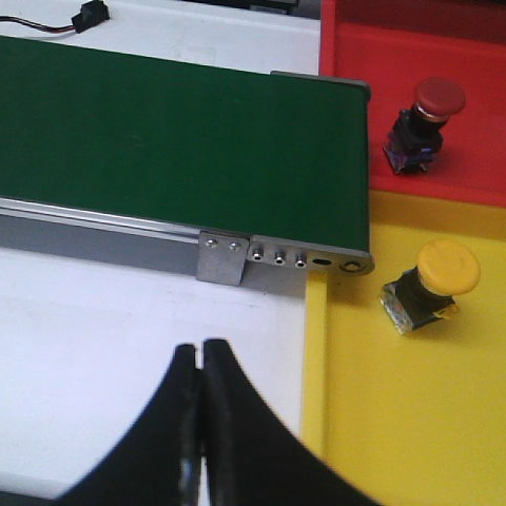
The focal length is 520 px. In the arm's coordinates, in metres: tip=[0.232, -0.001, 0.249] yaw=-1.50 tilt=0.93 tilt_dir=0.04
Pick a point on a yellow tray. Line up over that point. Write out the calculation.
Yellow tray: at (423, 415)
Where the gripper would land: (193, 505)
Offset right in the image ≈ 0.153 m
Offset up in the image ≈ 0.053 m
Image right, in the arm's axes = (cos(yaw), sin(yaw)) = (cos(-1.50), sin(-1.50)) = (0.071, -0.997)
Image up, in the arm's axes = (-sin(yaw), cos(yaw)) = (0.997, 0.071)
Move = offset right * image right + offset up * image up = 0.153 * (0.071, -0.997) + 0.053 * (0.997, 0.071) = (0.064, -0.149) m
Target = tip + move = (0.232, -0.001) + (0.064, -0.149) = (0.296, -0.150) m
Length of the move = sqrt(0.064^2 + (-0.149)^2) = 0.162 m
Lined up before the move (within 0.02 m)? 0.162 >= 0.02, so no
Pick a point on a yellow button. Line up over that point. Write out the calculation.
Yellow button: at (448, 266)
Where the gripper would land: (193, 505)
Offset right in the image ≈ 0.158 m
Offset up in the image ≈ 0.125 m
Image right, in the arm's axes = (cos(yaw), sin(yaw)) = (cos(-1.50), sin(-1.50)) = (0.071, -0.997)
Image up, in the arm's axes = (-sin(yaw), cos(yaw)) = (0.997, 0.071)
Move = offset right * image right + offset up * image up = 0.158 * (0.071, -0.997) + 0.125 * (0.997, 0.071) = (0.136, -0.149) m
Target = tip + move = (0.232, -0.001) + (0.136, -0.149) = (0.368, -0.150) m
Length of the move = sqrt(0.136^2 + (-0.149)^2) = 0.202 m
Lined up before the move (within 0.02 m)? 0.202 >= 0.02, so no
